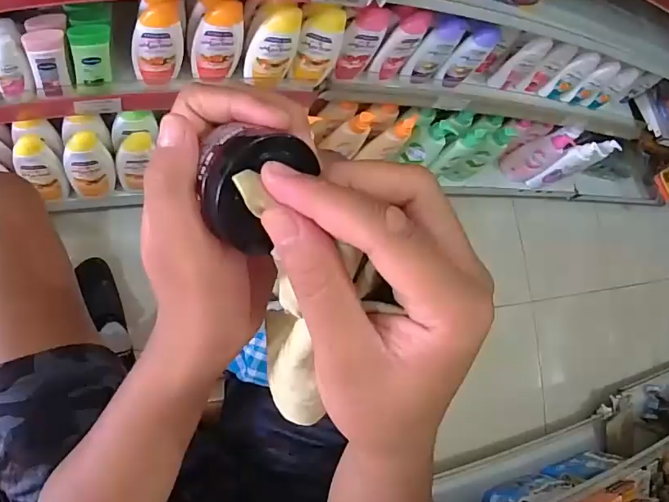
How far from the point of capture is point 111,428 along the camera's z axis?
0.847 ft

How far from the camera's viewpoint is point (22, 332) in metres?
0.36

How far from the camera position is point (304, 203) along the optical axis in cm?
16.8

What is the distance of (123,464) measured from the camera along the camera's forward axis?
0.25m

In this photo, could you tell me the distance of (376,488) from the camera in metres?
0.24

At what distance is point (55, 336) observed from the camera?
14.91 inches

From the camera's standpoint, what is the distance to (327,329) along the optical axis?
175mm

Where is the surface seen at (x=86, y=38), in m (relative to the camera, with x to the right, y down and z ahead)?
(-0.302, -0.280, 0.545)

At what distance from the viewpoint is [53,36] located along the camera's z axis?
513mm

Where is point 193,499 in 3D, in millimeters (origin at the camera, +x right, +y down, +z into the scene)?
(-118, 218, 389)

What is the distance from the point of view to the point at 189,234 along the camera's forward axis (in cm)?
18.3
